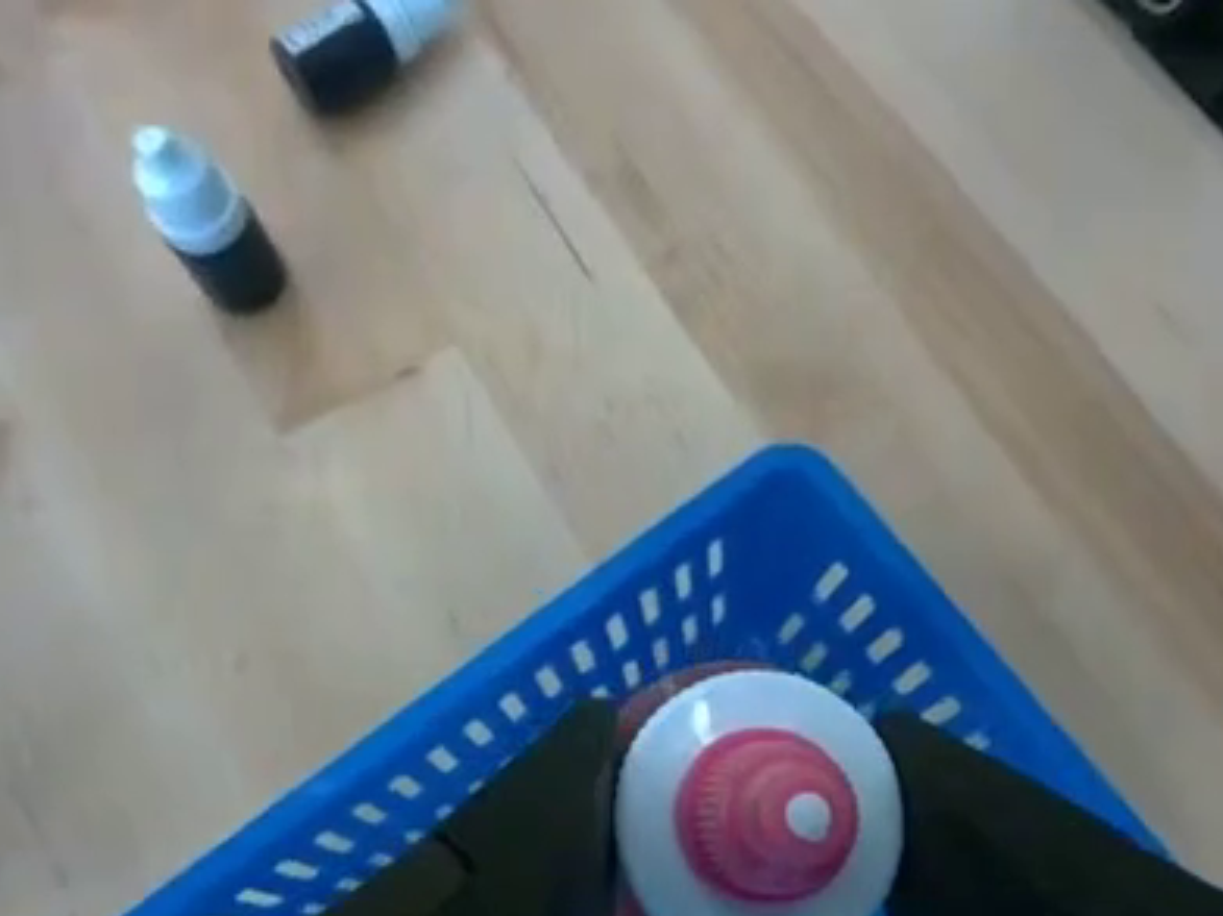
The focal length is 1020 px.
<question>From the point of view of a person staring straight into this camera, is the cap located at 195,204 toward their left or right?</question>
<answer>right</answer>
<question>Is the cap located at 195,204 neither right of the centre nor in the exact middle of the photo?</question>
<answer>yes</answer>
